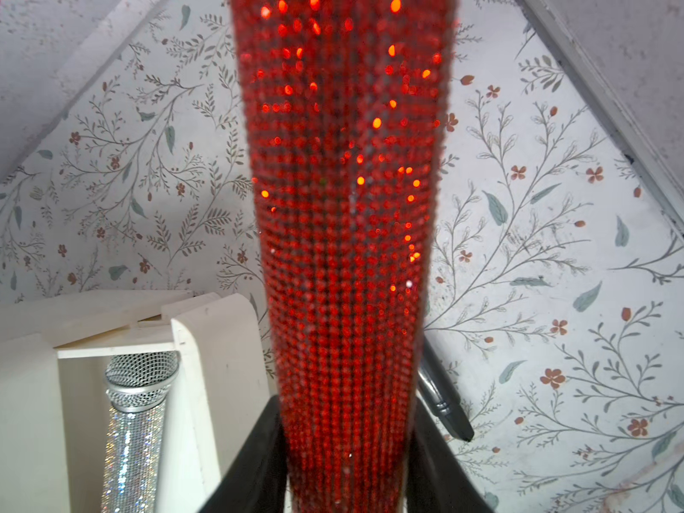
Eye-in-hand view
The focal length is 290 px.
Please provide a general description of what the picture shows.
The picture shows a sparkling red object between the dark fingers of a gripper, above a white surface with a floral pattern, with a silver microphone and a dark pen-like object also visible.
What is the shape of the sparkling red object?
A long, rounded cylinder
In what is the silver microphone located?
The silver microphone is in a white, open container.
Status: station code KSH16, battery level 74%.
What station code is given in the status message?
The station code is KSH16.
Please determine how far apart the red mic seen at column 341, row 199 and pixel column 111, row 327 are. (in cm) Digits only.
29
